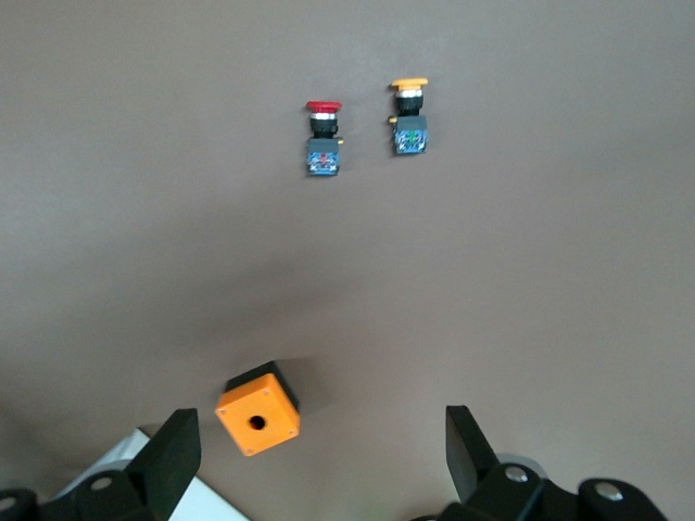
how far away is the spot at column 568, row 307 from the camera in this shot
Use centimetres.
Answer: 56 centimetres
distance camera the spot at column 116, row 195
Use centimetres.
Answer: 48 centimetres
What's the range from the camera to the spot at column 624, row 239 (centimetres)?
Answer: 53 centimetres
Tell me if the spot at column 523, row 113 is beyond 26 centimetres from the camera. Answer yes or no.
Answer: Yes
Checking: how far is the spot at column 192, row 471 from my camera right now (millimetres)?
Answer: 151 millimetres
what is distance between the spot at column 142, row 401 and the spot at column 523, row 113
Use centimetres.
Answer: 60 centimetres
